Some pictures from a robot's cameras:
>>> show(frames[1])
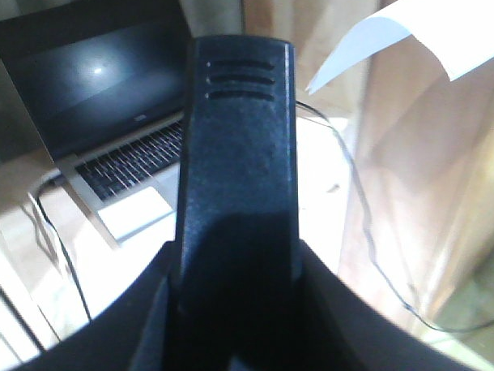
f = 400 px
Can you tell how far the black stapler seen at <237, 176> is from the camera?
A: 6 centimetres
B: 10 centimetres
B

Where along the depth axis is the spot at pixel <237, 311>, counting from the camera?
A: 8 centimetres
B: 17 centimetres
A

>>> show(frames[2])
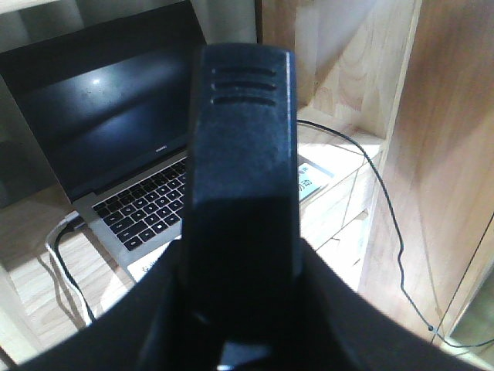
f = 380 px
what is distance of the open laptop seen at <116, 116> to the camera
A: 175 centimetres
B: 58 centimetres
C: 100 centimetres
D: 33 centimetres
B

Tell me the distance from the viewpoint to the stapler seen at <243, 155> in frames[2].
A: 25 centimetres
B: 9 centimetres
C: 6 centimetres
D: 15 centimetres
B

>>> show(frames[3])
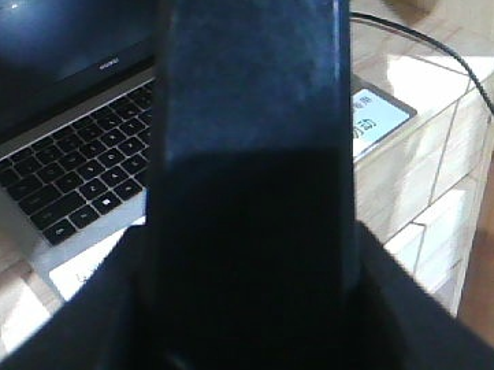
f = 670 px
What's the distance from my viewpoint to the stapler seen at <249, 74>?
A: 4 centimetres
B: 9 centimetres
B

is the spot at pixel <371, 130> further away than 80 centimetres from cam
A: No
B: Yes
A

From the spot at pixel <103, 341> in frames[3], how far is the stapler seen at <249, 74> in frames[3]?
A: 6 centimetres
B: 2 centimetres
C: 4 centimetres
C

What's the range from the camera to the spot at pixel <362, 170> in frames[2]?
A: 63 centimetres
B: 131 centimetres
A

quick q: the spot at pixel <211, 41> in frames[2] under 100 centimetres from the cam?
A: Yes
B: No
A

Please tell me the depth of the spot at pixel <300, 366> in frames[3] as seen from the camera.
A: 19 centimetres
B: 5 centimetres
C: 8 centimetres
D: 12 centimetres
C

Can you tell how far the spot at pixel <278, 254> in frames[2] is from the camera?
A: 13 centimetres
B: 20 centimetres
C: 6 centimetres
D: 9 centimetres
D

